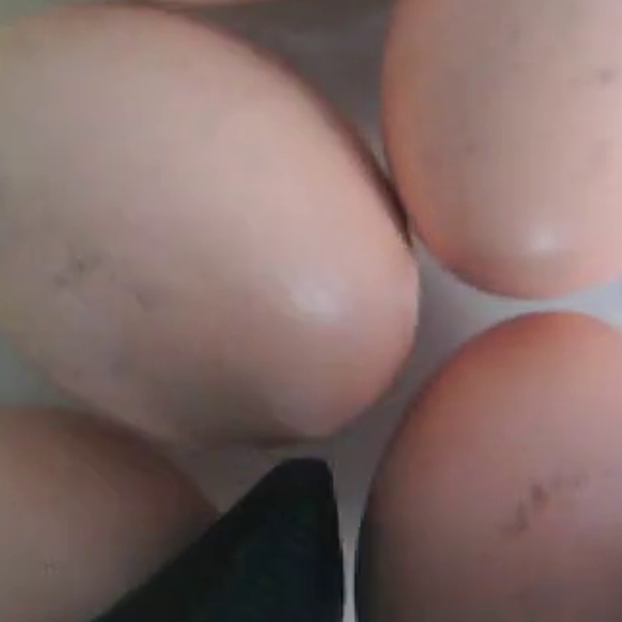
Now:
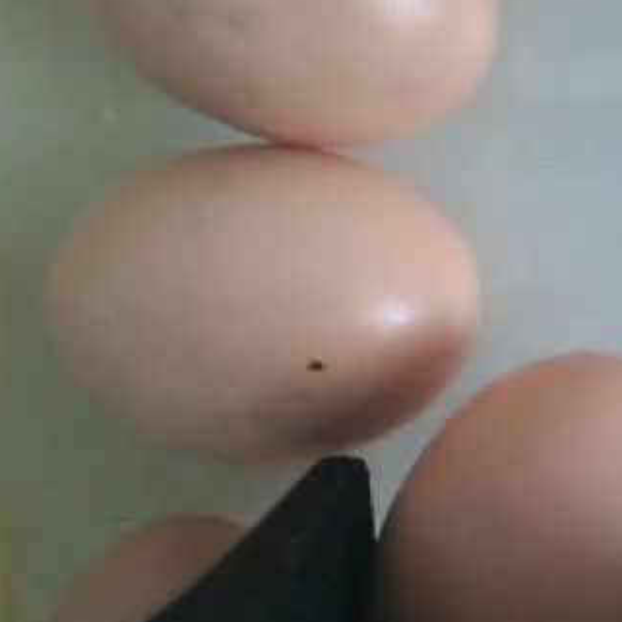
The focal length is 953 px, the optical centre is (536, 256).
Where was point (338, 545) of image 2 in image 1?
on the gripper
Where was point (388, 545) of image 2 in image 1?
on the gripper
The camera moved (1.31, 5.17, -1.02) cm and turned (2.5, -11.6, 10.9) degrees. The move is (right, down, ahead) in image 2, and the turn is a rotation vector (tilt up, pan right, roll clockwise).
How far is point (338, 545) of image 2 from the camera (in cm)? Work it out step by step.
In image 1: it moves with the camera, so can't triangulate
Estimated depth ≈ 10.1 cm
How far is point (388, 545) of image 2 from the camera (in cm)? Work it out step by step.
In image 1: it moves with the camera, so can't triangulate
Estimated depth ≈ 10.4 cm
